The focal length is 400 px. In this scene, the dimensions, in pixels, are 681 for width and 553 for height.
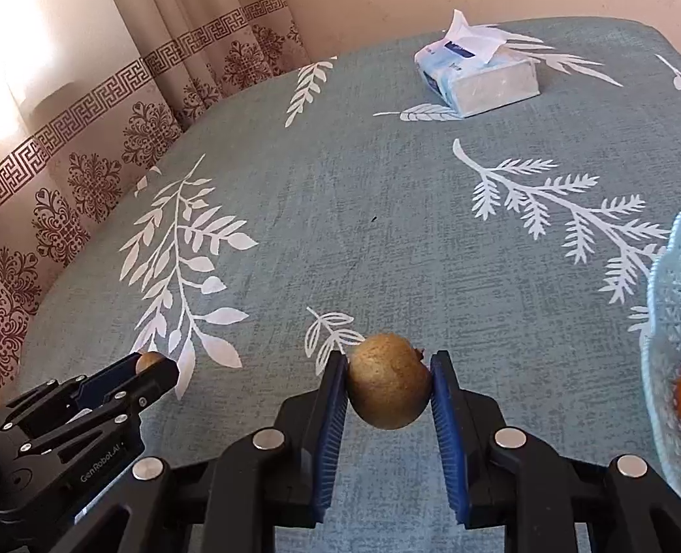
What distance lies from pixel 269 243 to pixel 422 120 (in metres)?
0.193

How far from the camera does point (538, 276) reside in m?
0.206

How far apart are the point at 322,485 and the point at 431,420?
11.6cm

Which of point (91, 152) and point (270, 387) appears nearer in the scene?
point (270, 387)

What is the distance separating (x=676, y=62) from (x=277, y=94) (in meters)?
0.553

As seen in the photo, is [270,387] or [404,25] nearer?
[270,387]

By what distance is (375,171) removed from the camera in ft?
1.112

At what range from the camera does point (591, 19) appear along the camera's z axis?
380 mm

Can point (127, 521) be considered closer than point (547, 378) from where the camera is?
Yes

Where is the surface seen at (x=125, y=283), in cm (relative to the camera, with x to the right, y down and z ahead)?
(-22.5, 0.8, 37.8)

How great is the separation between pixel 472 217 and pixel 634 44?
0.377 metres

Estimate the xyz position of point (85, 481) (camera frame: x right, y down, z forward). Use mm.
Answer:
(-106, 83, 124)

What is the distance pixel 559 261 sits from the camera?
207 millimetres

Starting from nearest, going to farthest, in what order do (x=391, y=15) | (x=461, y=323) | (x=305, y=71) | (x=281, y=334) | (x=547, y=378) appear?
(x=547, y=378) → (x=461, y=323) → (x=281, y=334) → (x=305, y=71) → (x=391, y=15)

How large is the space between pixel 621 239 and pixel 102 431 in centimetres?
29.3

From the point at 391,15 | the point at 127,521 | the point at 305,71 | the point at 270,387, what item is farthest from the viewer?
the point at 391,15

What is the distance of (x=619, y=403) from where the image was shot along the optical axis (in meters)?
0.141

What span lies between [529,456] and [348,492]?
0.123 meters

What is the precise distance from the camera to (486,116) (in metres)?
0.335

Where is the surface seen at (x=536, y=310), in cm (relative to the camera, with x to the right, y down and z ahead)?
(10.2, 1.8, 19.3)

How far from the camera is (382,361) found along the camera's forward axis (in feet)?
0.356

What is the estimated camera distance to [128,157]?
62.9cm

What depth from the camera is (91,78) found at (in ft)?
1.738
